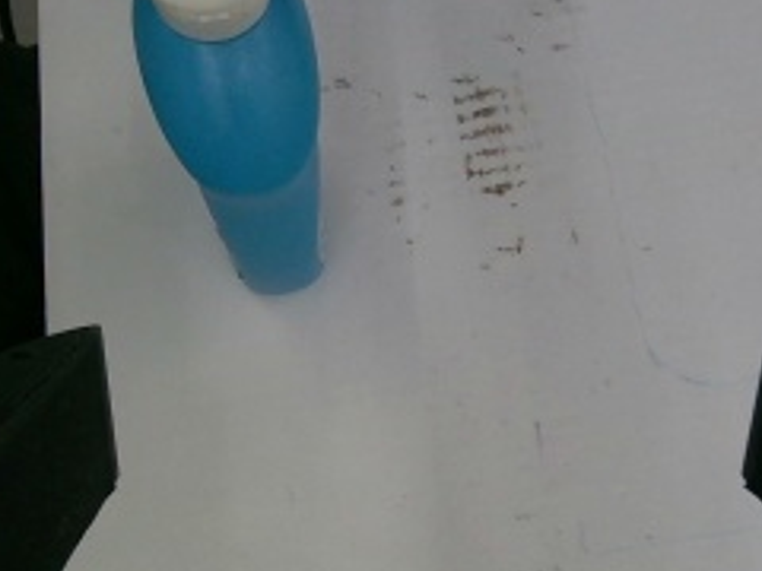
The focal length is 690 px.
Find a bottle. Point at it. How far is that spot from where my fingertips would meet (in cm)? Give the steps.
Where the fingertips would meet: pixel (421, 353), depth ~ 11.2 cm
Bottle: pixel (227, 52), depth ~ 19.1 cm
Ahead = object depth - fingertip depth = 19.1 - 11.2 = 7.9 cm
Right of the fingertips ~ -4.8 cm
Down from the fingertips ~ -7.9 cm
Distance = sqrt(ahead**2 + right**2 + down**2) = sqrt(7.9**2 + (-4.8)**2 + (-7.9)**2) = 12.2 cm
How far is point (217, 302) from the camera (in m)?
0.350
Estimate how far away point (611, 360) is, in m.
0.353
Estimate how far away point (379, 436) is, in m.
0.340
